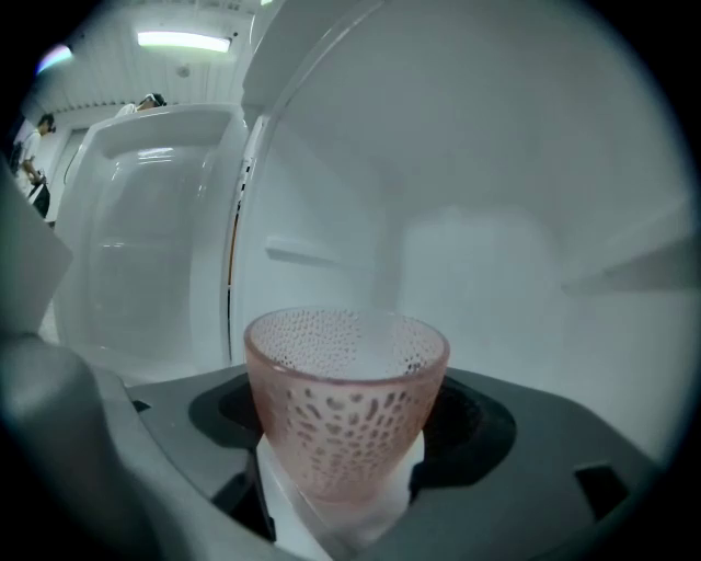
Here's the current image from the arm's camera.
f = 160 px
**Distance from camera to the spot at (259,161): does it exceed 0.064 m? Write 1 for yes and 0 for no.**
1

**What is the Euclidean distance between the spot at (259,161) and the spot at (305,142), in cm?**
Around 5.7 cm.

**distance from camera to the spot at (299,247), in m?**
Around 0.168 m.

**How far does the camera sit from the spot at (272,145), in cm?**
Around 13.2 cm.

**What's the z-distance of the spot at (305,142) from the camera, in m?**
Around 0.149 m.

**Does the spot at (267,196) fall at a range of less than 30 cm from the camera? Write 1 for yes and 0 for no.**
1

